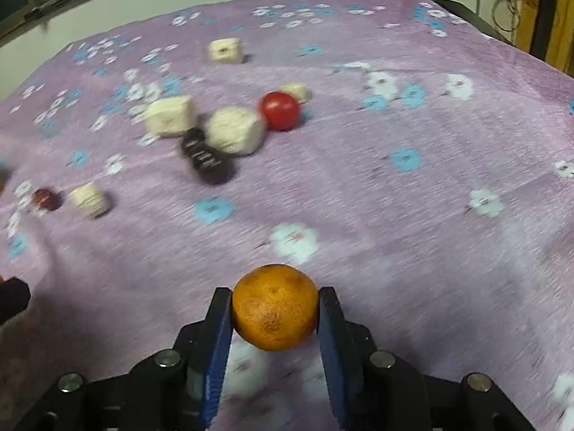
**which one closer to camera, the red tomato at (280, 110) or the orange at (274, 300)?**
The orange.

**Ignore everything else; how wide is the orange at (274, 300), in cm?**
2.9 centimetres.

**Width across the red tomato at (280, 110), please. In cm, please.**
2.8 centimetres.

